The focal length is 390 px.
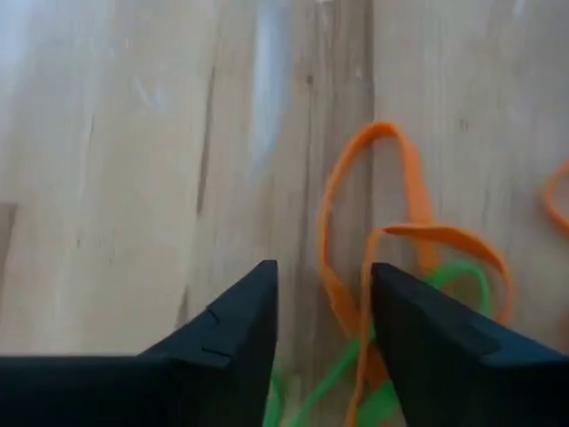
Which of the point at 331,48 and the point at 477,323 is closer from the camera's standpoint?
the point at 477,323

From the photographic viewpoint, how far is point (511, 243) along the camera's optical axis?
9.7 centimetres

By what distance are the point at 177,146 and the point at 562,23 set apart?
11.9cm

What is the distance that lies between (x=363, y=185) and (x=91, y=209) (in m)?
0.10

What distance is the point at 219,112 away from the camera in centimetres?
12.9

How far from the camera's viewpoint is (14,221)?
14.9cm

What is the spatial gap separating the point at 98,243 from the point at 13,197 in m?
0.05

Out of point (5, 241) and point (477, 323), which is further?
point (5, 241)

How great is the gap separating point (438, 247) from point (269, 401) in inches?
2.50

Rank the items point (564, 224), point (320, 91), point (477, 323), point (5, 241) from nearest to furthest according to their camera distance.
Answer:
point (477, 323) < point (564, 224) < point (320, 91) < point (5, 241)

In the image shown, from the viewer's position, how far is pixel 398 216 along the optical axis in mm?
106

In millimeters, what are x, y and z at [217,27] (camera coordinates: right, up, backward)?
(-23, 65, -135)

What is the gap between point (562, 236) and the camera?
0.307 feet

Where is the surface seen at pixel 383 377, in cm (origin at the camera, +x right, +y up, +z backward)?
(2.6, -4.4, -10.1)

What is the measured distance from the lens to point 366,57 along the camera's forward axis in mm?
116

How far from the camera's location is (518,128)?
0.10 m

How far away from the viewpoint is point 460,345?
2.41 inches
